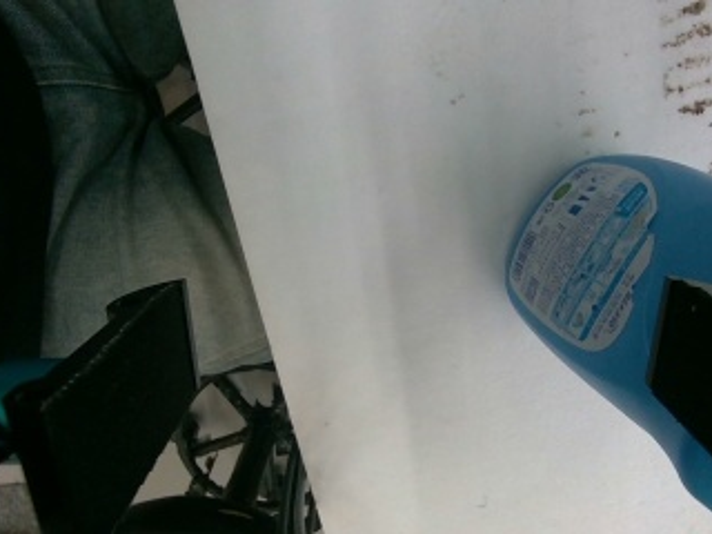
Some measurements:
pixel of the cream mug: can't see any cream mug
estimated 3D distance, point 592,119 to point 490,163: 5 cm
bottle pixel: 612,268
